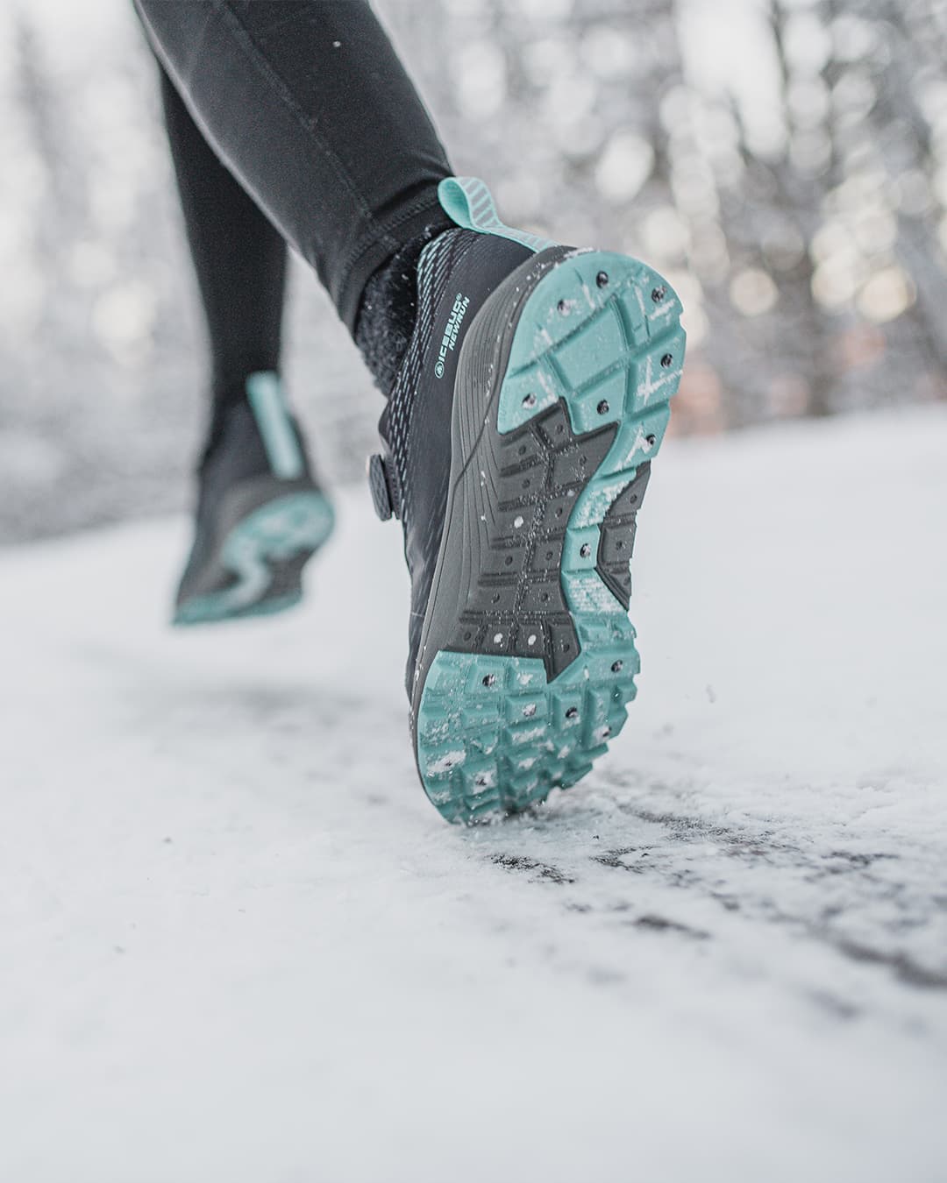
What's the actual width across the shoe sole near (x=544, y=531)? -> Around 86mm.
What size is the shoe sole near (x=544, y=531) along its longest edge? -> Around 270mm.
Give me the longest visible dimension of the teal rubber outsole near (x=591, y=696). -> Around 270mm.
